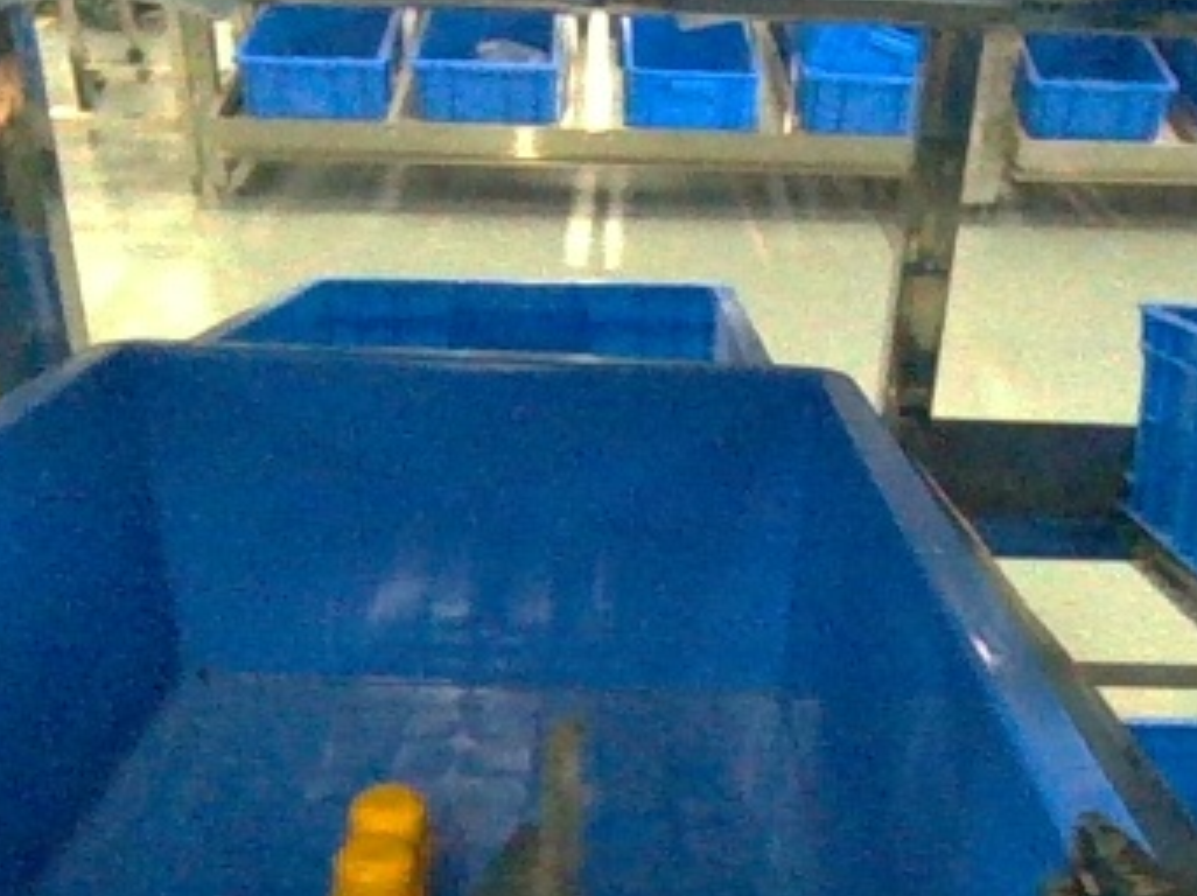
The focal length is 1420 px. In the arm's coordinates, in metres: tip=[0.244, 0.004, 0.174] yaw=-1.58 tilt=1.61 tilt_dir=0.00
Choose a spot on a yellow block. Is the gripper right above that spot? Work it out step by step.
Yellow block: pixel (379, 894)
Going straight down, the gripper lands: below the picture
Offset right in the picture ≈ -0.105 m
Offset up in the picture ≈ 0.282 m
Picture right, in the arm's axes = (cos(yaw), sin(yaw)) = (cos(-1.58), sin(-1.58)) = (-0.009, -1.000)
Picture up, in the arm's axes = (-sin(yaw), cos(yaw)) = (1.000, -0.009)
Move = offset right × picture right + offset up × picture up = -0.105 × (-0.009, -1.000) + 0.282 × (1.000, -0.009) = (0.283, 0.102) m
New position = tip + move = (0.244, 0.004) + (0.283, 0.102) = (0.527, 0.106) m
Length of the move = √(0.283² + 0.102²) = 0.301 m
Lined up (within 0.02 m)? 0.301 ≥ 0.02, so no
